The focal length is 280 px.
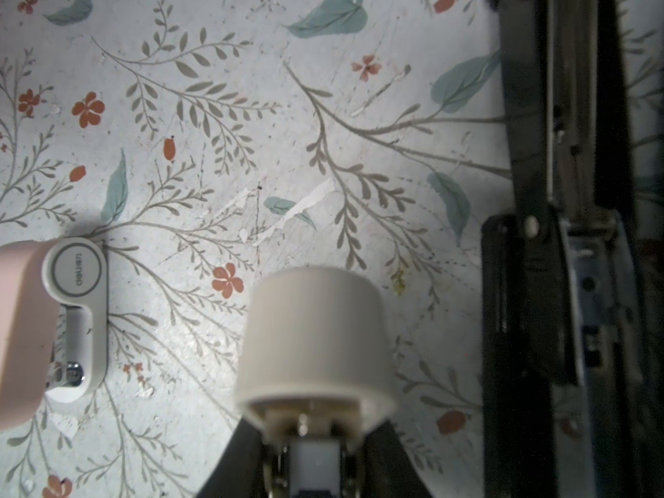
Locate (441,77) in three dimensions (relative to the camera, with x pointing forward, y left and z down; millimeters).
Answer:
(112, -43, -64)

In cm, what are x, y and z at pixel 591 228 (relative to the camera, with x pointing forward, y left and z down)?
(8.2, -7.2, -0.5)

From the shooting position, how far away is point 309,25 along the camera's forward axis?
0.117 metres

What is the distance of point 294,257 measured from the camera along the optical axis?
11.5 cm

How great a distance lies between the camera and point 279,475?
6.1cm

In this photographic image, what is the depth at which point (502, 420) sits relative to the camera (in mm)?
98

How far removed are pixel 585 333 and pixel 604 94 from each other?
0.063 m

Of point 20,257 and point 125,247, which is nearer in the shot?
point 20,257

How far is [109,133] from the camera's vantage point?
125mm

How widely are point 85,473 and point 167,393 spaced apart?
0.177 ft

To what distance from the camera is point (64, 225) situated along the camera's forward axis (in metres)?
0.126

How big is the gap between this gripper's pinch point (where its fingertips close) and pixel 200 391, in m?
0.056

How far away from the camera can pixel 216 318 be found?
118 millimetres

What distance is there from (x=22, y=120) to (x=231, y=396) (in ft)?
0.543

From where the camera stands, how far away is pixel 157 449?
11.9cm

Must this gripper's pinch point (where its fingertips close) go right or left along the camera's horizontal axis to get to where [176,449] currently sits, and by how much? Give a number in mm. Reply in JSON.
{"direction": "left", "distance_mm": 61}

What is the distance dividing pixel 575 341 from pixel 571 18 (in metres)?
0.085

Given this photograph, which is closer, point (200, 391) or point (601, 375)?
point (601, 375)

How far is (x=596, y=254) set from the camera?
82mm

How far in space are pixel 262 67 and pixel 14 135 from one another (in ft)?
0.435

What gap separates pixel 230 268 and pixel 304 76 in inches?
3.27

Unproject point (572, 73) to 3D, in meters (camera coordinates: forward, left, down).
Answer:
(0.083, -0.068, -0.047)

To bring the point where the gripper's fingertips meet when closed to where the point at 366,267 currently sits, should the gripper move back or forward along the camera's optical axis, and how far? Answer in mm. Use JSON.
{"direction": "forward", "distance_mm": 18}

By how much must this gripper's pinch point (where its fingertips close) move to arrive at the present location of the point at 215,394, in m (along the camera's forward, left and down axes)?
(0.022, 0.043, 0.009)
